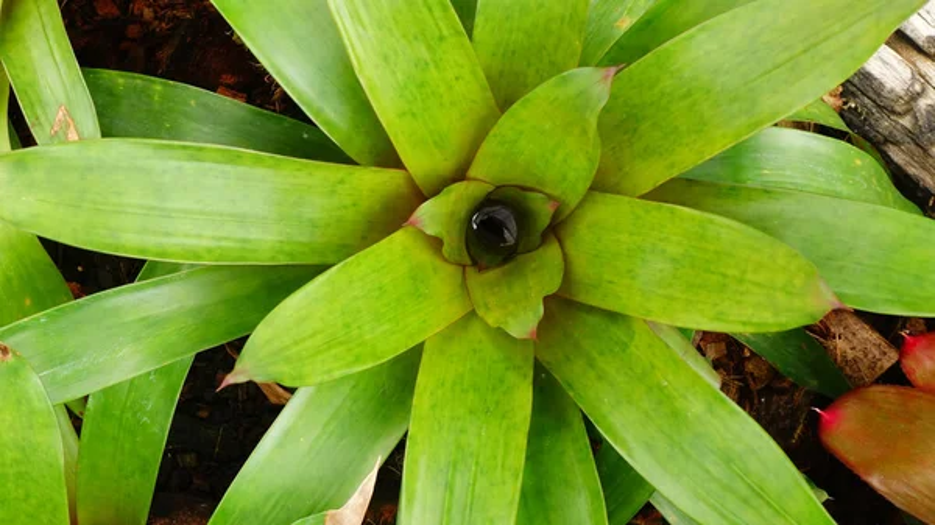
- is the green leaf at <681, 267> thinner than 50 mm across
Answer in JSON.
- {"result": false}
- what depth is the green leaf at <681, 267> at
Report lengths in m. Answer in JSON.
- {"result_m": 0.735}
